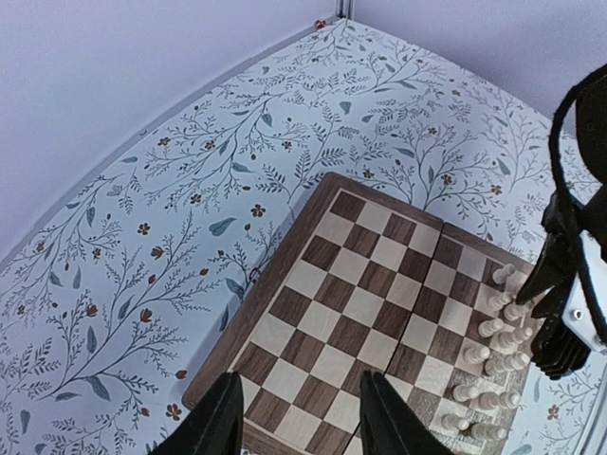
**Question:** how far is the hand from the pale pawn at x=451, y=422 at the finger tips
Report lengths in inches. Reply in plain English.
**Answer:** 8.7 in in a straight line.

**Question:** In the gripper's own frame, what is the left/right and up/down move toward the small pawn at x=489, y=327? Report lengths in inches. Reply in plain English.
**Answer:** You'd move 6.9 in to the right and 4.4 in down.

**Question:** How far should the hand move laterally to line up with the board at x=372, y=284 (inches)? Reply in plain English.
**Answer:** Best guess: 2.6 in to the right.

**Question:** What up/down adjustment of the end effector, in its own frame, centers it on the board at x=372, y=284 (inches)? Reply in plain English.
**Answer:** The up/down offset of the board at x=372, y=284 from the tool axis, in the gripper's frame, is 3.6 in down.

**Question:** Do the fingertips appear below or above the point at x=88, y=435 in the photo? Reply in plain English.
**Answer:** In the photo, the fingertips are above the point at x=88, y=435.

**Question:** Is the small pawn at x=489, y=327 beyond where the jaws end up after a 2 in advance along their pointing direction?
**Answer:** yes

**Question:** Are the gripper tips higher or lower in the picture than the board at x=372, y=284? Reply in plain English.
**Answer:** The gripper tips are lower in the picture.

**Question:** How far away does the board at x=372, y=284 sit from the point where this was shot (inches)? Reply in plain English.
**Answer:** I'd say 11.6 in.

